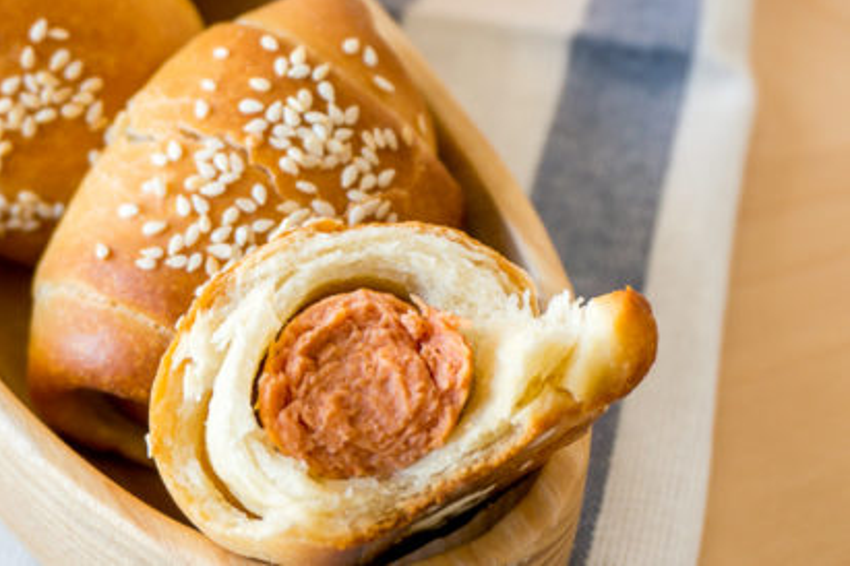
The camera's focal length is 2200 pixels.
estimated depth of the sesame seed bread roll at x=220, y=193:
0.332 m
